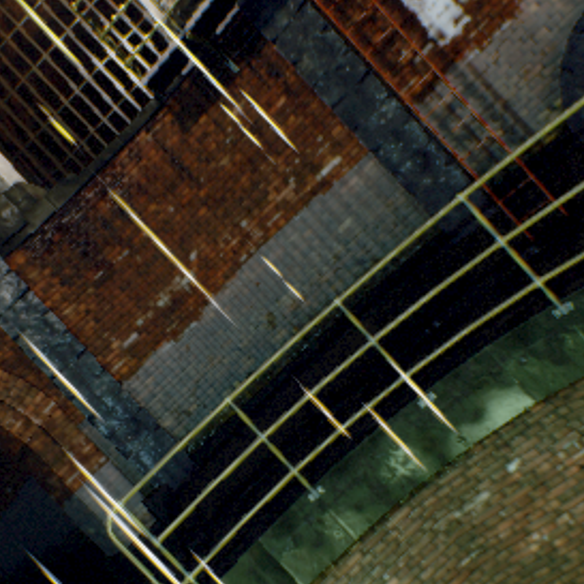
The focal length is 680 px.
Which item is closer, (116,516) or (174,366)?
(116,516)

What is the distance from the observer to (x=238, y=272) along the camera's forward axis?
10.1m

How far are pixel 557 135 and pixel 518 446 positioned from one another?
4.01 meters

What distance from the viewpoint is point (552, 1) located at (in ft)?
27.2

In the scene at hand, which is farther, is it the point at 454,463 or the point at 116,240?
the point at 116,240

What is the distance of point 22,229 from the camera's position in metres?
9.75

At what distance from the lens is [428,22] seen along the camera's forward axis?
8928 millimetres

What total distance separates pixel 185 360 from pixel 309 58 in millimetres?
4447

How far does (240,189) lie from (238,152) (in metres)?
0.50

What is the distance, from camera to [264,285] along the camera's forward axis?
10.1 m

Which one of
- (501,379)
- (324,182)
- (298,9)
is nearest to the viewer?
(501,379)

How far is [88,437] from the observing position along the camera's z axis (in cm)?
948

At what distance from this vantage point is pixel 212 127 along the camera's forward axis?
9.96m

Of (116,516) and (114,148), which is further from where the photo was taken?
(114,148)

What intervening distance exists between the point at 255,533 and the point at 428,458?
1.87 meters

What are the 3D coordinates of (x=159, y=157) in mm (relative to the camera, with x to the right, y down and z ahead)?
(-1970, -1920, 10062)

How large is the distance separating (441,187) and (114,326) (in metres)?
4.93

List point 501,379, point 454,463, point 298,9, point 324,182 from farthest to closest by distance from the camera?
point 324,182 → point 298,9 → point 454,463 → point 501,379

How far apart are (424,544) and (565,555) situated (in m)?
1.38

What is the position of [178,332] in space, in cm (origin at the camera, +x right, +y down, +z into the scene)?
(-172, 63, 1006)

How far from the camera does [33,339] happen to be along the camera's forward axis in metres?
9.40

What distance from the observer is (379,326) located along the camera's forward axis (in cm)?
962

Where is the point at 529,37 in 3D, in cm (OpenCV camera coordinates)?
(265, -285, 856)
